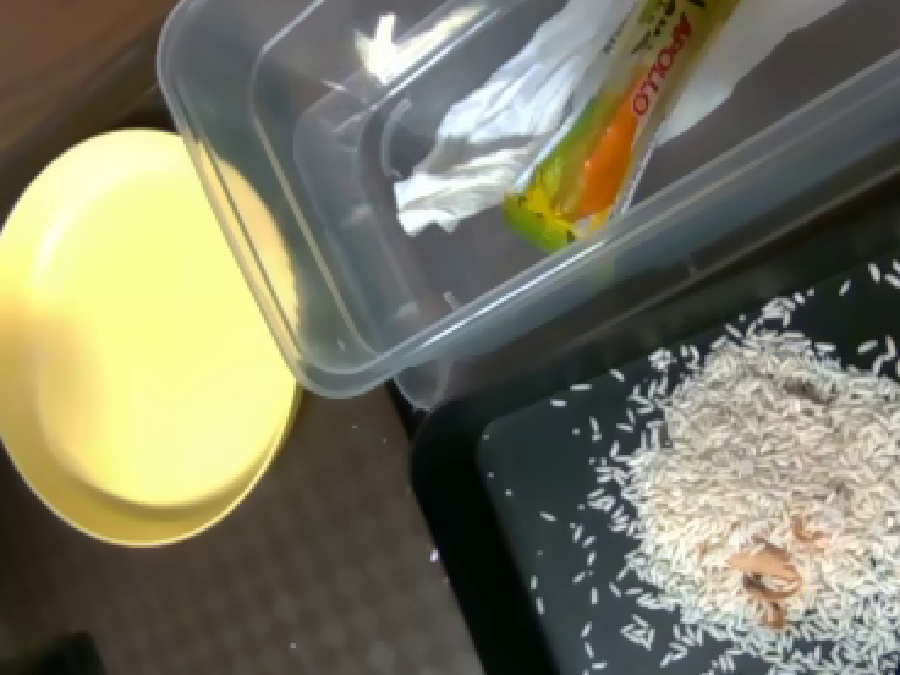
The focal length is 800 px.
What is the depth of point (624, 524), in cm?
29.5
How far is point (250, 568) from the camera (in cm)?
35.7
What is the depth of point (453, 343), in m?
0.216
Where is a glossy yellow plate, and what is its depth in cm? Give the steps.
Location: (138, 380)
Endpoints: (38, 176), (202, 526)
Apparent size = √((202 − 38)² + (526 − 176)²) = 387 px
Real size ≈ 18.1 cm
Distance = focal length × real size / apparent size = 800 × 18.1 / 387 = 37.4 cm
